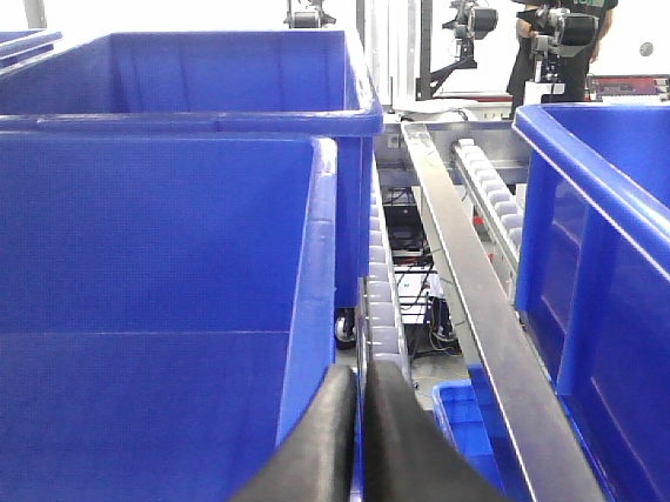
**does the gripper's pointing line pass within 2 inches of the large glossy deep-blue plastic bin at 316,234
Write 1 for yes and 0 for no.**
1

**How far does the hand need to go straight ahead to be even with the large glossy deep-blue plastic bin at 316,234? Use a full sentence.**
Projected onto the approach axis, the distance from the fingertips to the large glossy deep-blue plastic bin at 316,234 comes to 0.163 meters.

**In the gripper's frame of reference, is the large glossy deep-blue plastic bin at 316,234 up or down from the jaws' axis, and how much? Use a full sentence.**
The gripper's vertical error to the large glossy deep-blue plastic bin at 316,234, expressed in its own frame, is 0.021 meters down.

